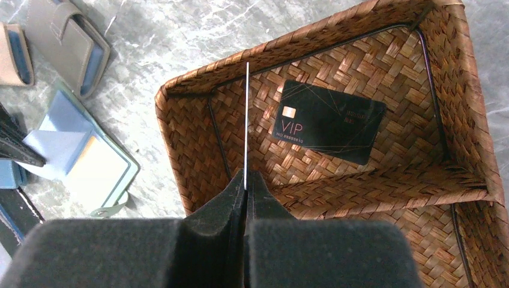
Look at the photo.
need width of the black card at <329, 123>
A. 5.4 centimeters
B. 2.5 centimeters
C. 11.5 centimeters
A
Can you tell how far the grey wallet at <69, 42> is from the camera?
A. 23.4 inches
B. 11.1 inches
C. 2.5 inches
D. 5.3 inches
B
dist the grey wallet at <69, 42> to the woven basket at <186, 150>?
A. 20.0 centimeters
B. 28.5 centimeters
A
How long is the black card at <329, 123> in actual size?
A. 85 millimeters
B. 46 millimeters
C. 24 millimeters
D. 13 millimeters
A
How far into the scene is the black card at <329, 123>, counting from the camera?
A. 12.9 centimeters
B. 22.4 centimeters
B
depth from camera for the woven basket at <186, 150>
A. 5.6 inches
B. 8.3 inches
B
